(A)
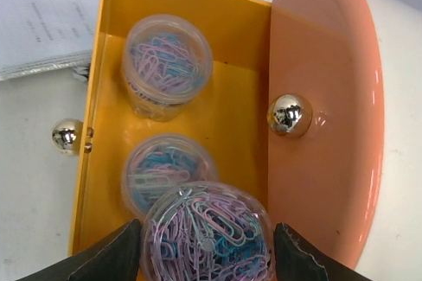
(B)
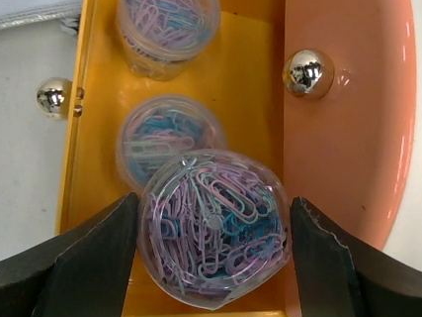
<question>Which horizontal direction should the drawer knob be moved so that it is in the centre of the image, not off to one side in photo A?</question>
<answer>Left</answer>
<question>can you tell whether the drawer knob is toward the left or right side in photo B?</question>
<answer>Right</answer>
